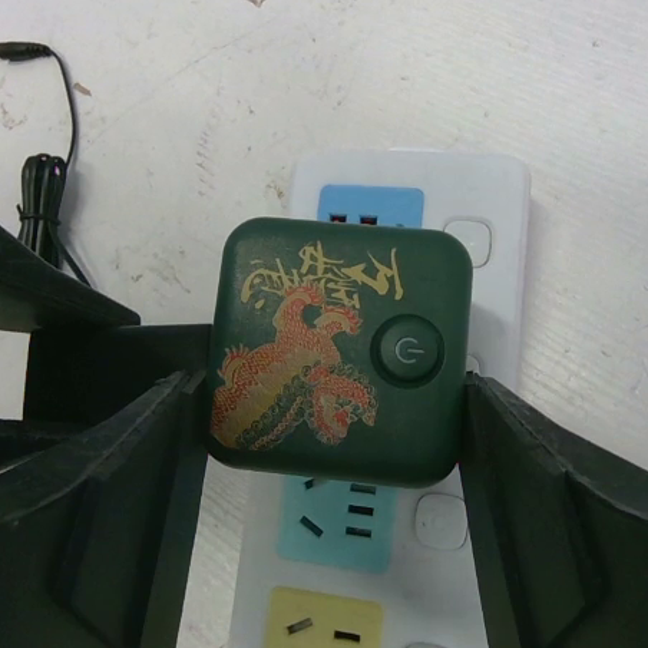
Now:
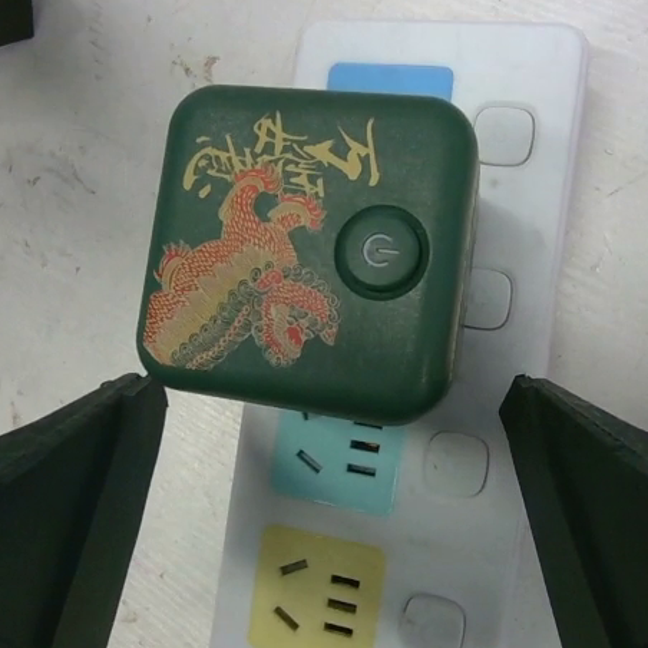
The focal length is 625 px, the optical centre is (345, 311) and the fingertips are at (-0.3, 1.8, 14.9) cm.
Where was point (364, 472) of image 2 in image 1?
[361, 534]
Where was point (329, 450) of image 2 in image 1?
[329, 516]
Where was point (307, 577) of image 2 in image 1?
[312, 634]
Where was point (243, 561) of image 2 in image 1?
[252, 623]
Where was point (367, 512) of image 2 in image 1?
[365, 570]
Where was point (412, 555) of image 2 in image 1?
[406, 607]
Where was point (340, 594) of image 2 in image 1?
[343, 647]
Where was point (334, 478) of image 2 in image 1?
[334, 541]
